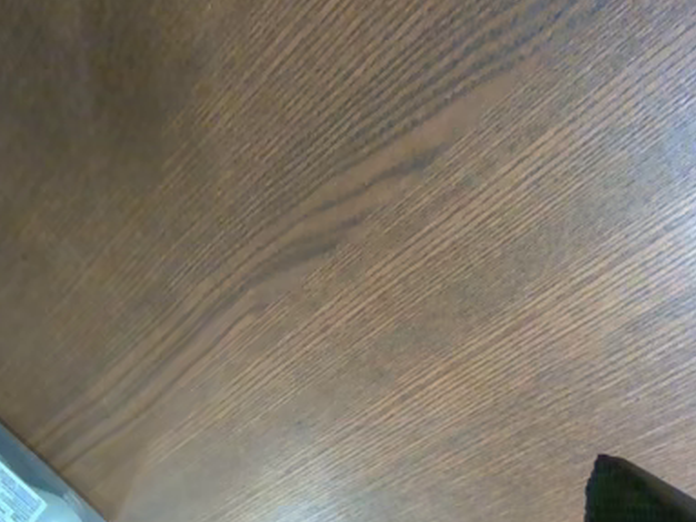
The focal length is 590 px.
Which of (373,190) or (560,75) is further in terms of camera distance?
(373,190)

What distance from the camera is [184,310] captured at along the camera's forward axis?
27.2cm

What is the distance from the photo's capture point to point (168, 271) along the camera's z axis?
0.874ft

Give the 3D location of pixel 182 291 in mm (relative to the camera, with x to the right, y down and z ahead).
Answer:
(-78, 14, 269)

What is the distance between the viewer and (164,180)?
0.251 metres

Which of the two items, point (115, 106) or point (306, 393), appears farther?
point (306, 393)

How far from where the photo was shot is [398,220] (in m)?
0.243

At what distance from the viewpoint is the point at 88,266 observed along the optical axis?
27.2 cm

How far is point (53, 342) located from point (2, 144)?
0.103 metres

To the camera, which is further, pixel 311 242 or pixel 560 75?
pixel 311 242

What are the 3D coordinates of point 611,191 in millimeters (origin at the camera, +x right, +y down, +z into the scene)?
(94, -25, 228)

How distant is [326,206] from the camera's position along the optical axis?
0.245 meters

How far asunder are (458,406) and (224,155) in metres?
0.150

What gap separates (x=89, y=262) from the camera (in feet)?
0.888

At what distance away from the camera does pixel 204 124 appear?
240 millimetres

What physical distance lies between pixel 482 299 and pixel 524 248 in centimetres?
2.6

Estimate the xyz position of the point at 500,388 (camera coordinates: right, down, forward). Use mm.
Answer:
(64, 55, 262)

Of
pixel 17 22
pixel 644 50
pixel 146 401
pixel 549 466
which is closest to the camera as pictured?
pixel 644 50

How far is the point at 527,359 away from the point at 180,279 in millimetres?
155

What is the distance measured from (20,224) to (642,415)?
11.45 inches

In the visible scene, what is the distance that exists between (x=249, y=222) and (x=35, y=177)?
0.106 meters

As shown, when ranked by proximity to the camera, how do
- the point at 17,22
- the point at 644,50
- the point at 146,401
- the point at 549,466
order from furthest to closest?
the point at 146,401, the point at 549,466, the point at 17,22, the point at 644,50

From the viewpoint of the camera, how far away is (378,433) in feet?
0.918
